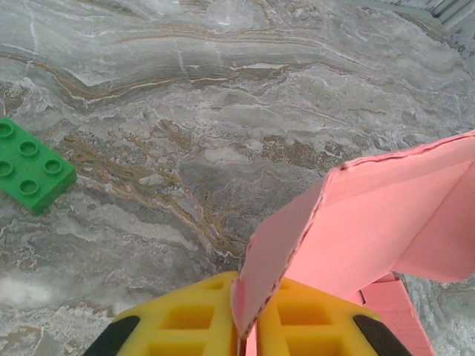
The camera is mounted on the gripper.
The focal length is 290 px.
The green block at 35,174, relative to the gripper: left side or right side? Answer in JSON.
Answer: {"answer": "left"}
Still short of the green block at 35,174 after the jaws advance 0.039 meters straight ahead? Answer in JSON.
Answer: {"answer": true}
